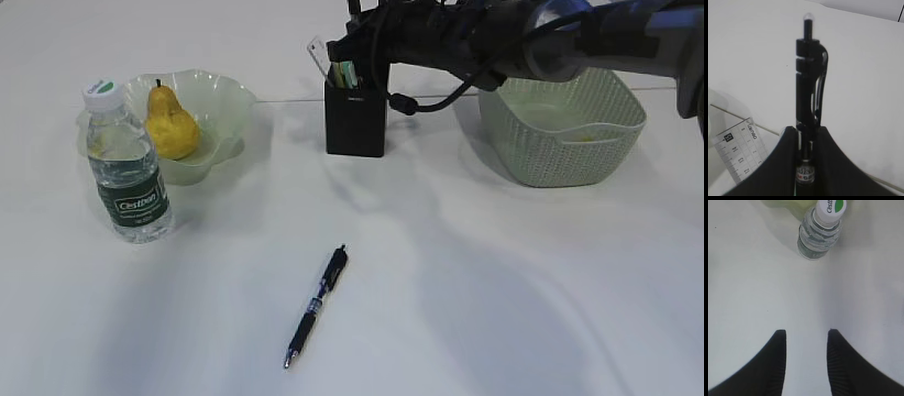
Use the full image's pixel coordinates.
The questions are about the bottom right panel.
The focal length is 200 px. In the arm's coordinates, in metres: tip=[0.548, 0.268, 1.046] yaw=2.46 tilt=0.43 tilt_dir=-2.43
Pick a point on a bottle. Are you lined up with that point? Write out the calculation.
Bottle: at (820, 228)
Where the gripper would land: (793, 316)
Error right in the image: about 0.028 m
Error up in the image: about 0.123 m
Image right, in the arm's axes = (cos(yaw), sin(yaw)) = (cos(2.46), sin(2.46)) = (-0.777, 0.630)
Image up, in the arm's axes = (-sin(yaw), cos(yaw)) = (-0.630, -0.777)
Move = error right * image right + error up * image up = 0.028 * (-0.777, 0.630) + 0.123 * (-0.630, -0.777) = (-0.099, -0.078) m
Target = tip + move = (0.548, 0.268) + (-0.099, -0.078) = (0.449, 0.190) m
Distance to move = sqrt((-0.099)^2 + (-0.078)^2) = 0.126 m
Lined up (within 0.02 m)? 0.126 >= 0.02, so no
